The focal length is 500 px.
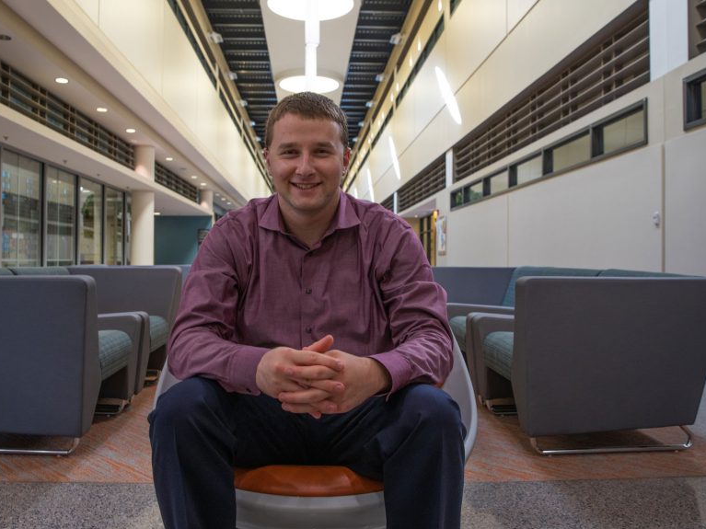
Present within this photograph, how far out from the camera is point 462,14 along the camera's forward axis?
9.25 m

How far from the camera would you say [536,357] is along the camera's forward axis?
7.34 ft

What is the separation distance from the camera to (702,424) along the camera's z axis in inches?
110

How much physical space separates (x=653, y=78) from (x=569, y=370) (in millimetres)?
3377

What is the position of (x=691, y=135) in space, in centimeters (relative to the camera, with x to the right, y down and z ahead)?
(260, -99, 397)

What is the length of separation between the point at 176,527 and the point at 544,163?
6517 mm

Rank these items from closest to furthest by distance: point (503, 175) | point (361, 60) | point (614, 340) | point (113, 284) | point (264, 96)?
point (614, 340) → point (113, 284) → point (503, 175) → point (361, 60) → point (264, 96)

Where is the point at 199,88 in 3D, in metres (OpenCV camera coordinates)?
(-3.65, -4.17, 11.59)

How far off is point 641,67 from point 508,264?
3606 mm

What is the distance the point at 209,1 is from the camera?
11.8 m

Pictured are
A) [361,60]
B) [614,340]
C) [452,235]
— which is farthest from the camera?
[361,60]

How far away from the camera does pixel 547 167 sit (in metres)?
6.51

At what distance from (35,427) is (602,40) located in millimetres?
6028

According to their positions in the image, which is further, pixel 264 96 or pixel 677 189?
pixel 264 96

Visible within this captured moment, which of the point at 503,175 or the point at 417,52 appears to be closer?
the point at 503,175

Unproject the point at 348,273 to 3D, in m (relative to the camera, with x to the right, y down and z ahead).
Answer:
(-0.01, 0.02, 1.34)

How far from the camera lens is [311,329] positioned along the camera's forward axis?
1.30 m

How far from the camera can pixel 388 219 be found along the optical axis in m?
1.42

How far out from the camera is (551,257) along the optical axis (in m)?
6.32

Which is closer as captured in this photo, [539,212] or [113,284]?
[113,284]

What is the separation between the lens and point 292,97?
1379 mm

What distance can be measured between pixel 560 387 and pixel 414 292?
1321mm

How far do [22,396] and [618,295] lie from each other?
263 cm
